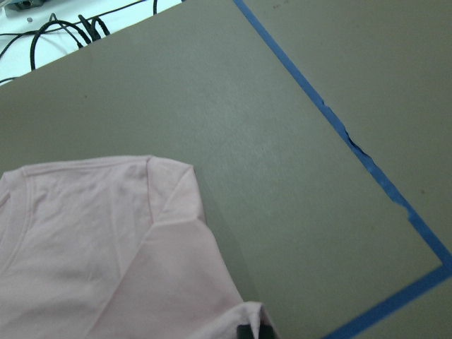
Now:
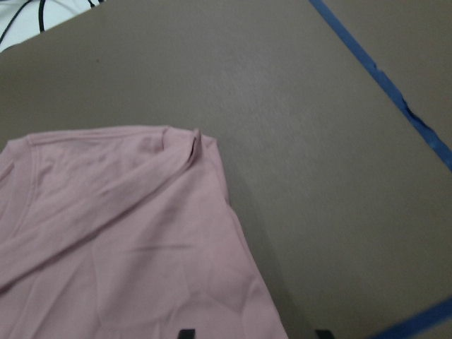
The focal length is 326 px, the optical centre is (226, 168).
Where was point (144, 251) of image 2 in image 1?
[132, 267]
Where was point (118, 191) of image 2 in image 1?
[107, 214]
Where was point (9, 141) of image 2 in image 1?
[5, 173]
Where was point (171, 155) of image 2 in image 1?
[154, 182]
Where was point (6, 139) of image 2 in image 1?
[3, 171]
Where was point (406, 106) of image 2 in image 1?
[348, 136]
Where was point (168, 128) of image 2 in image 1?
[151, 157]
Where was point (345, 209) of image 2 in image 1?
[301, 223]
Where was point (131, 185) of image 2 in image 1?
[119, 209]
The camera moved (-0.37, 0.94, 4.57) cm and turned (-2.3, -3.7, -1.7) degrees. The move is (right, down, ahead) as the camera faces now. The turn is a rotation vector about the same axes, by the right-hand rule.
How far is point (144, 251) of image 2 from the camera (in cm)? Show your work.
Same point in image 1: (132, 267)
Lens distortion: small
Without the rotation = (132, 267) rotated by (2.3, 3.7, 1.7) degrees = (153, 249)
Parallax in x = 153 − 144 = 9 px, too small to triangulate
Estimated depth ≈ 23.9 cm
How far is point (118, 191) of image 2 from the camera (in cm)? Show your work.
Same point in image 1: (107, 214)
Lens distortion: small
Without the rotation = (107, 214) rotated by (2.3, 3.7, 1.7) degrees = (130, 197)
Parallax in x = 130 − 118 = 12 px
Pixels from centre = 130 − 226 = -96 px
Depth = (focal length × move right − pixels from centre × move ahead) / parallax = (326 × (-0.37) − (-96) × 4.57) / 12 = (-120.62 − (-438.72)) / 12 = 318.1 / 12 = 26.5 cm
